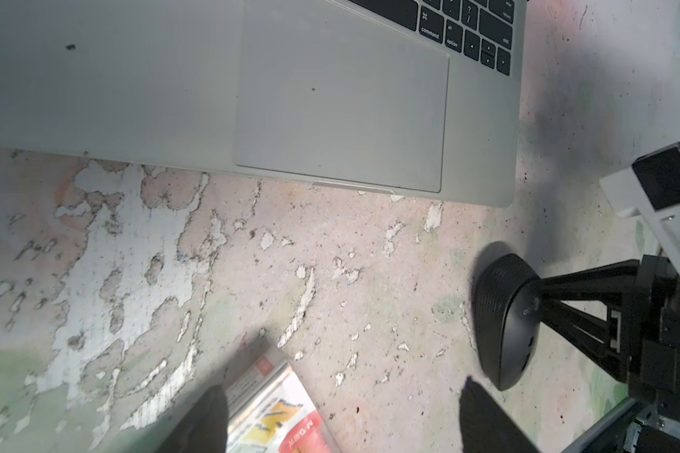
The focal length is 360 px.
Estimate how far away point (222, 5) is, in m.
0.153
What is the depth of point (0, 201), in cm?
12.1
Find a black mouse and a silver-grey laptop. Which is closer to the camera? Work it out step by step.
Black mouse: at (507, 290), depth ≈ 25.9 cm
Silver-grey laptop: at (248, 4), depth ≈ 15.9 cm
Compare the depths: 15.9 < 25.9
Closer: silver-grey laptop
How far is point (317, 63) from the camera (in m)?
0.180
